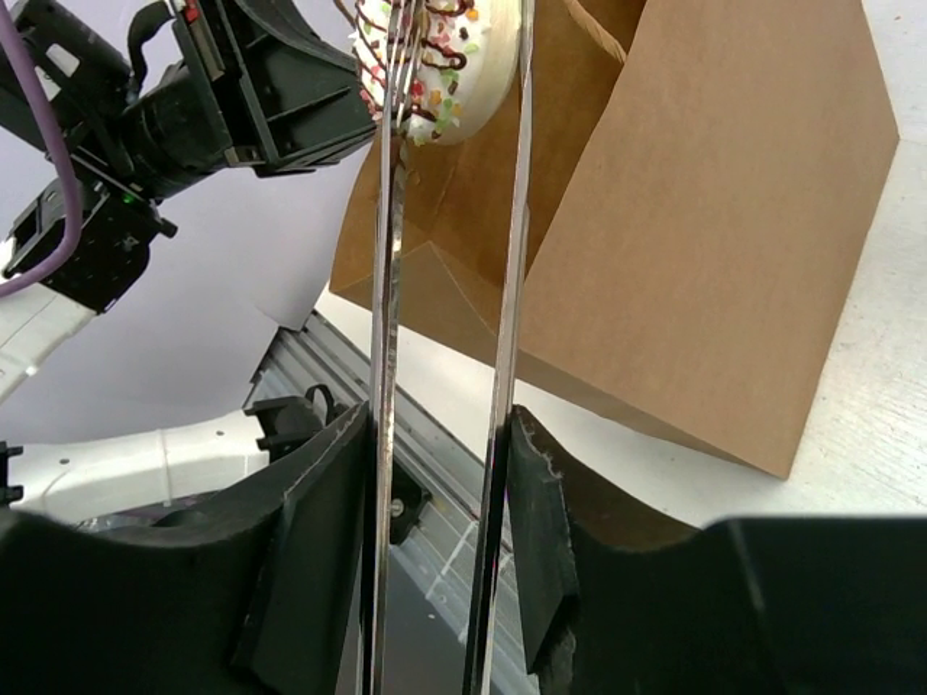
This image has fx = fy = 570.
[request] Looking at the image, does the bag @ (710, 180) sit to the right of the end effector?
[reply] yes
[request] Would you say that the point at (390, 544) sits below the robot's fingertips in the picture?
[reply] yes
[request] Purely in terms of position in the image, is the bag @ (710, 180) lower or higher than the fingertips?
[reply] higher
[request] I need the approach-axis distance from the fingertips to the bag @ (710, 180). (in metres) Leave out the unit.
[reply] 0.116
